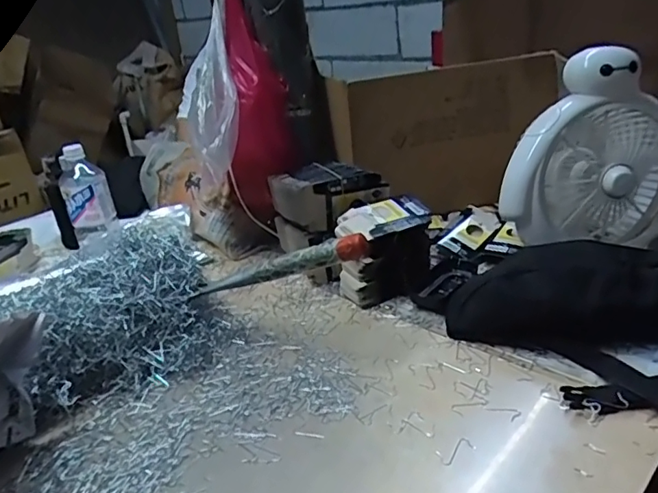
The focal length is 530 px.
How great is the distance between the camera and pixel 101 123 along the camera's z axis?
8.277ft

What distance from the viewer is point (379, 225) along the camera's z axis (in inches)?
26.93

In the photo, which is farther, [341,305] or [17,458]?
[341,305]

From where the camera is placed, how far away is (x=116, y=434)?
1.747 feet

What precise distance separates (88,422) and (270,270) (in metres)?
0.24

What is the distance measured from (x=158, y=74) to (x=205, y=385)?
2417 millimetres

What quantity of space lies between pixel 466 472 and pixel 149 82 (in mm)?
2654

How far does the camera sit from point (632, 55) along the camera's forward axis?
620 mm

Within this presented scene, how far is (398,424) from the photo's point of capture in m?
0.50

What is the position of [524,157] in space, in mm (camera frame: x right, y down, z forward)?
(252, -116, 687)

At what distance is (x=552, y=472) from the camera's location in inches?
17.20

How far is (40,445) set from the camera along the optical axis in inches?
20.91

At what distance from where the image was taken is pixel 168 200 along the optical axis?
3.236 ft

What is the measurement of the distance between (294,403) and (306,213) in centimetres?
27.3

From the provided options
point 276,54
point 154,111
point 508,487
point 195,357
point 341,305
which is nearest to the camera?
point 508,487

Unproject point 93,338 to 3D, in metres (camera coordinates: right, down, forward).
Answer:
(-0.257, 0.101, 0.579)

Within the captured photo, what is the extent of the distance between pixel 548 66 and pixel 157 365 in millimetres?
743

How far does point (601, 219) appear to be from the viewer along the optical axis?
0.76m

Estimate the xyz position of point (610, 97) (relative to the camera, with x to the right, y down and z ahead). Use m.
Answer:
(0.339, -0.179, 0.639)

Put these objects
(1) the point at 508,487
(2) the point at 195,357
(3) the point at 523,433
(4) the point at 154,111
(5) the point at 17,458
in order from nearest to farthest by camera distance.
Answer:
(1) the point at 508,487, (3) the point at 523,433, (5) the point at 17,458, (2) the point at 195,357, (4) the point at 154,111

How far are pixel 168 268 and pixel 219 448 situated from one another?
0.764ft

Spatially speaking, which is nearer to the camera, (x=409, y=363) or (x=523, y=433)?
(x=523, y=433)

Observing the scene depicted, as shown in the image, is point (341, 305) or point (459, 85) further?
point (459, 85)
